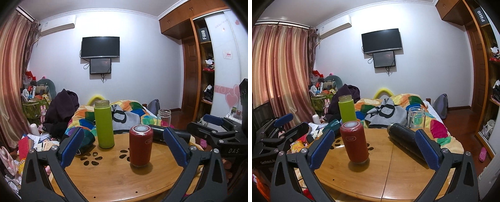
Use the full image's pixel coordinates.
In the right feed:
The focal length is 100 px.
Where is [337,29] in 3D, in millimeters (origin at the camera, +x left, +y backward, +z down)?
(809, -1565, -1654)

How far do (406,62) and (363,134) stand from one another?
1728mm

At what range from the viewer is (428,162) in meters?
0.067

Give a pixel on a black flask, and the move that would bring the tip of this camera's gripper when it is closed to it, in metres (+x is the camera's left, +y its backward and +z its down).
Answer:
(405, 138), offset (-0.096, -0.142, 0.071)

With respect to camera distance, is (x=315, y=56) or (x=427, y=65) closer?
(x=427, y=65)

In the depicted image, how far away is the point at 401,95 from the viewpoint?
1095mm

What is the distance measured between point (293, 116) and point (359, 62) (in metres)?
1.836

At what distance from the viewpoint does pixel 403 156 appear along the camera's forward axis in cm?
25.5

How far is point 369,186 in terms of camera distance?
166 mm

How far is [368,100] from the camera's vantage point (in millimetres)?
1108

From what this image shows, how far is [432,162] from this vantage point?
61 mm

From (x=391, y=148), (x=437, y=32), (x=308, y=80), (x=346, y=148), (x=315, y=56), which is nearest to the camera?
(x=346, y=148)

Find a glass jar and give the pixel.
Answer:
(416, 117)

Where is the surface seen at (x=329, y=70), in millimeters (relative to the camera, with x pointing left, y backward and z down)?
(1025, -1989, -760)

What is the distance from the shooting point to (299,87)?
1459 millimetres

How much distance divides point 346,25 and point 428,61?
1823 millimetres

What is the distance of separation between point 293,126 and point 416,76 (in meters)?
2.479

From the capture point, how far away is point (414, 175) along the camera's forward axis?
0.579 feet

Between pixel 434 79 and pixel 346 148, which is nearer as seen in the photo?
pixel 346 148
